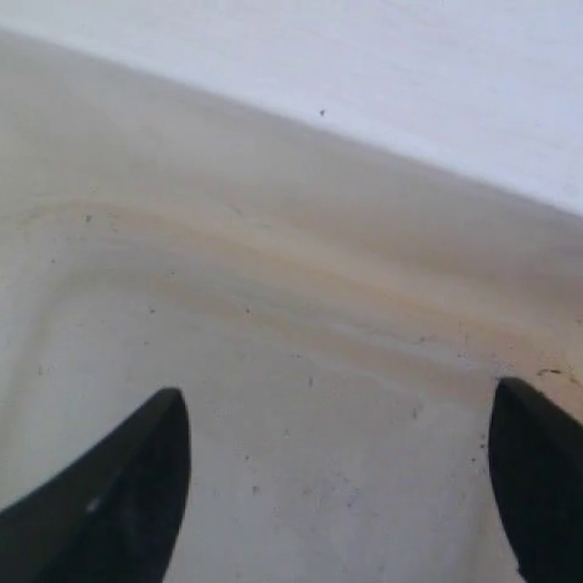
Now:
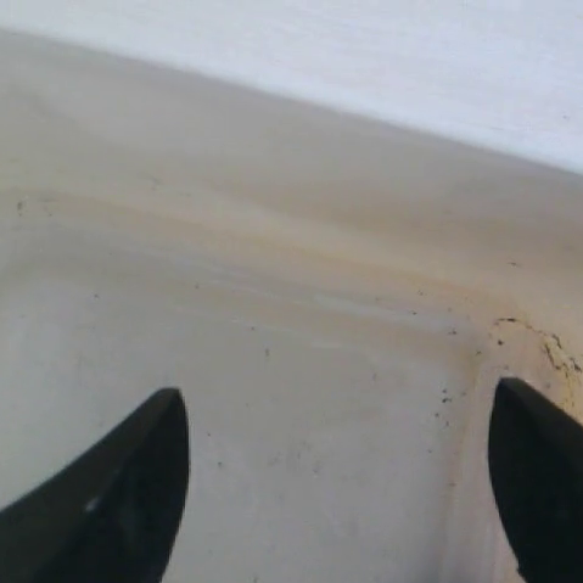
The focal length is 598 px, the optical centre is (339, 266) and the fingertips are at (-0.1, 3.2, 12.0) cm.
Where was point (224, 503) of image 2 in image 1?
[256, 528]
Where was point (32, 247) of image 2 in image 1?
[95, 259]
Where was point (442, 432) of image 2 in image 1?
[477, 477]
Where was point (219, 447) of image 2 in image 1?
[255, 471]
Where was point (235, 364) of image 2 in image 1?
[276, 390]
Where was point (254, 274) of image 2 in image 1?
[305, 304]
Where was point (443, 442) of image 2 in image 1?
[477, 488]
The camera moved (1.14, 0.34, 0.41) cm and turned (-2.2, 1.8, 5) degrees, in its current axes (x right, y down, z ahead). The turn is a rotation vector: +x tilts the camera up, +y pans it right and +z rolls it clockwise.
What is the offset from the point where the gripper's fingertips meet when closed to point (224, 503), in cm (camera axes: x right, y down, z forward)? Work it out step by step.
In image 1: (256, 528)
Lens distortion: small
With the camera's turn undone = (256, 528) rotated by (2.2, -1.8, -5) degrees = (260, 509)
Disparity in x = 260 - 224 = 36 px
Pixels from centre = 260 - 339 = -79 px
Depth = (focal length * move right - pixels from centre * move ahead) / disparity = (598 * 1.14 - (-79) * 0.41) / 36 = (681.72 - (-32.39)) / 36 = 714.11 / 36 = 19.8 cm
Right of the camera = (x - centre x) * depth / focal length = (224 - 339) * 19.8 / 598 = -3.8 cm
Down from the camera = (y - centre y) * depth / focal length = (503 - 266) * 19.8 / 598 = 7.8 cm
Offset = (right, down, depth) - fingertips = (-3.8, 7.8, 19.8) - (-0.1, 3.2, 12.0) = (-3.7, 4.6, 7.8) cm
Would the fingertips close on that exact spot? no
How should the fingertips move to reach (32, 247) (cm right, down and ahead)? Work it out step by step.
In image 1: (95, 259)
Lens distortion: small
With the camera's turn undone = (95, 259) rotated by (2.2, -1.8, -5) degrees = (72, 258)
Disparity in x = 72 - 32 = 40 px
Pixels from centre = 72 - 339 = -267 px
Depth = (focal length * move right - pixels from centre * move ahead) / disparity = (598 * 1.14 - (-267) * 0.41) / 40 = (681.72 - (-109.47)) / 40 = 791.19 / 40 = 19.8 cm
Right of the camera: about -10.0 cm
Down from the camera: about -0.6 cm
Offset = (right, down, depth) - fingertips = (-10.0, -0.6, 19.8) - (-0.1, 3.2, 12.0) = (-9.9, -3.8, 7.8) cm
Would the fingertips close on that exact spot? no
